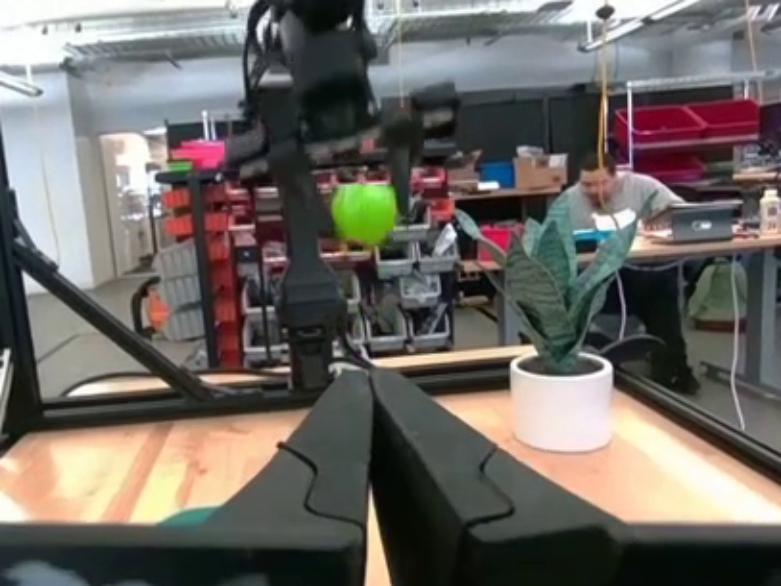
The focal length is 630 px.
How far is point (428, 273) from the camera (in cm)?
225.9
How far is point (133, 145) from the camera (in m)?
4.93
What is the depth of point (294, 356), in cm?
77.2
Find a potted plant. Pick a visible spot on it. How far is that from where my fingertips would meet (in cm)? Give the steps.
Where the fingertips would meet: at (363, 392), depth ≈ 10.9 cm
Potted plant: at (555, 291), depth ≈ 57.3 cm
Ahead = object depth − fingertip depth = 57.3 − 10.9 = 46.4 cm
Right of the fingertips ≈ 22.1 cm
Down from the fingertips ≈ -1.4 cm
Total distance = √(ahead² + right² + down²) = √(46.4² + 22.1² + (-1.4)²) = 51.4 cm
